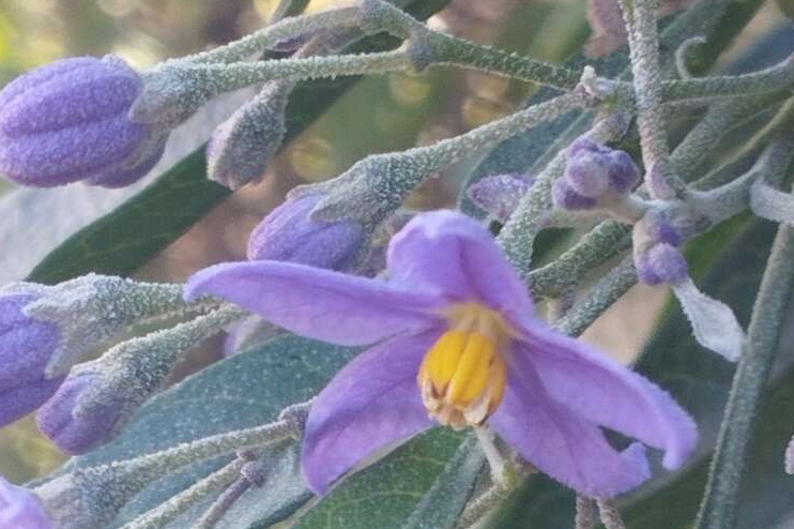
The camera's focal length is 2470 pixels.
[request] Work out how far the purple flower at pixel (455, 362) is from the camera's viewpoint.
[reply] 15.8 cm
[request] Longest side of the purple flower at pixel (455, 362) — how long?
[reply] 3.3 cm
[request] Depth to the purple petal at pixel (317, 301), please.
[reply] 15.5 cm
